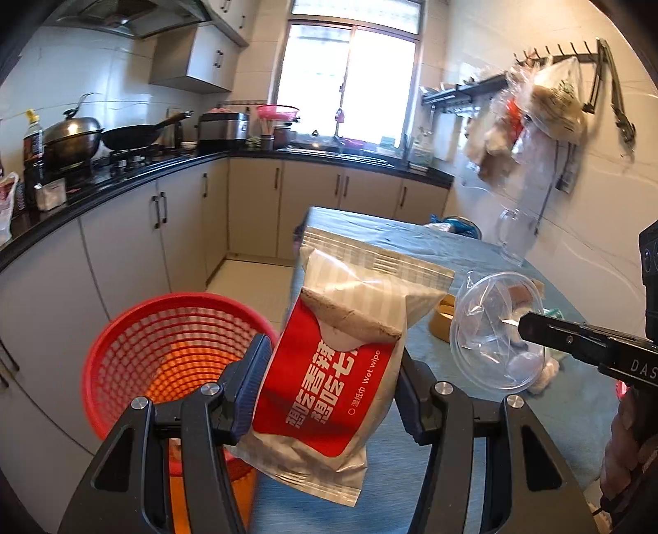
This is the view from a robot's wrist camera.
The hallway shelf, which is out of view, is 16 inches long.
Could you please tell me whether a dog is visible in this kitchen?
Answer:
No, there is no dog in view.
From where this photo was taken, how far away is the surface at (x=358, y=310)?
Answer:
9 centimeters
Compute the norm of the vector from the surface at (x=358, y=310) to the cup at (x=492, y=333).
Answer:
11 centimeters
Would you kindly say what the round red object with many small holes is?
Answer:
A plastic basket
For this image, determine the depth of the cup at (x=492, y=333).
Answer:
13 centimeters
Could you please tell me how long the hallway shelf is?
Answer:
The hallway shelf is 16 inches long.
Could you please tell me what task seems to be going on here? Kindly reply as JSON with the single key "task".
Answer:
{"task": "holding up a packaged item with a gripper in a kitchen"}
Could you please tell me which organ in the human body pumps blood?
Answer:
The heart
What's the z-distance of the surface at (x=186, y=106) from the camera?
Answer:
142 centimeters
